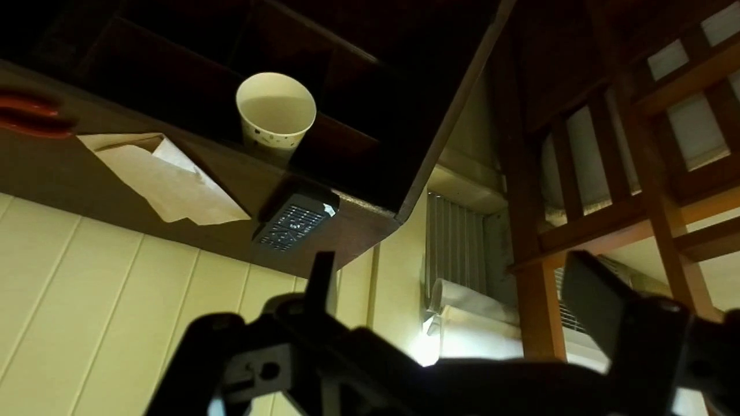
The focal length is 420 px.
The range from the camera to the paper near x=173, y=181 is nineteen inches.
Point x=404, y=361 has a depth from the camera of three inches.
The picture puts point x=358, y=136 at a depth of twenty-three inches.
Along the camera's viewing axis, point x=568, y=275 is six inches out.
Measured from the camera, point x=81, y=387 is twenty-one inches away.
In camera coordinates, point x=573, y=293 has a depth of six inches.
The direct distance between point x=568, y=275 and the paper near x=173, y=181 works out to eighteen inches.
